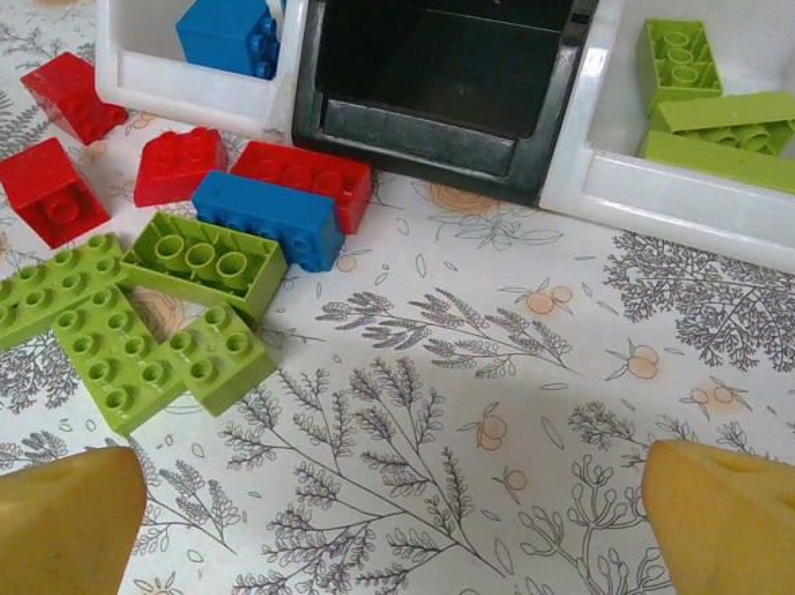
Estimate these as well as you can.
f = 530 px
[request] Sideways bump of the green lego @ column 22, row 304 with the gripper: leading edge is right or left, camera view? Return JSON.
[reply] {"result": "left"}
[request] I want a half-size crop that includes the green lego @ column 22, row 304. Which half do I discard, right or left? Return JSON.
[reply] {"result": "right"}
